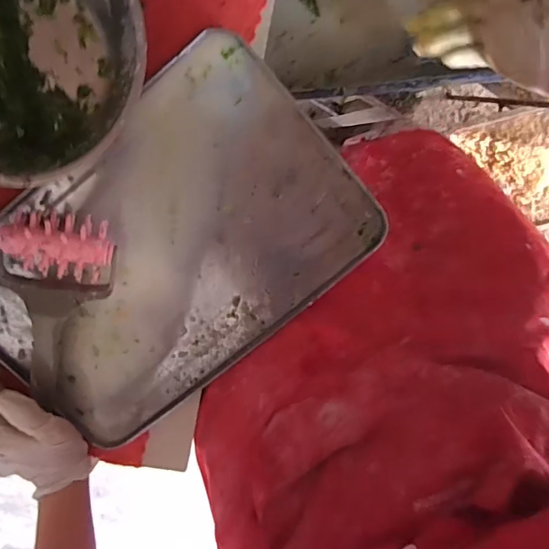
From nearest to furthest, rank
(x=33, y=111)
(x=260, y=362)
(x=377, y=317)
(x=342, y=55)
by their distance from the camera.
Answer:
(x=33, y=111), (x=260, y=362), (x=377, y=317), (x=342, y=55)

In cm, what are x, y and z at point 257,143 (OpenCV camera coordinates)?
(-1.6, -11.5, 37.7)

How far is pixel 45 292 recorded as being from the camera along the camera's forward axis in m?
0.349

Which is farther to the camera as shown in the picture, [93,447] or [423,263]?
[423,263]

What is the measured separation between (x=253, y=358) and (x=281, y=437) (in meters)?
0.069

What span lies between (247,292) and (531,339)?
23.2 centimetres

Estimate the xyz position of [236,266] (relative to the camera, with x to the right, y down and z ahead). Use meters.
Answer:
(-0.037, -0.009, 0.402)

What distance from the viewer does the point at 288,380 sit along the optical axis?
1.294 ft

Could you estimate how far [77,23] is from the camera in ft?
1.091

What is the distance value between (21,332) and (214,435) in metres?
0.205

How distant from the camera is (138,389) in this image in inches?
16.85

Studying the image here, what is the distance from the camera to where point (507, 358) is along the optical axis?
0.394 m

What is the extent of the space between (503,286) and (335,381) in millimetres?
173

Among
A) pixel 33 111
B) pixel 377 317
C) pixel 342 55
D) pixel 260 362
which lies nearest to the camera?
pixel 33 111

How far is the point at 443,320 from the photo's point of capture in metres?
0.439

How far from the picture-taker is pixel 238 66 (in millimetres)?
356

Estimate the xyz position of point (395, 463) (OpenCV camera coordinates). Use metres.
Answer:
(0.087, 0.140, 0.359)

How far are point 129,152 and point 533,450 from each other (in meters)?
0.368

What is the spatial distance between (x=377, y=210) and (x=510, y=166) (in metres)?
0.772

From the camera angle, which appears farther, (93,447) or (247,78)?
(93,447)

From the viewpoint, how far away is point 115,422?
0.434 meters

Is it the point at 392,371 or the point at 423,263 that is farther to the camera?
the point at 423,263

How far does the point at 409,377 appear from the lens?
1.341ft
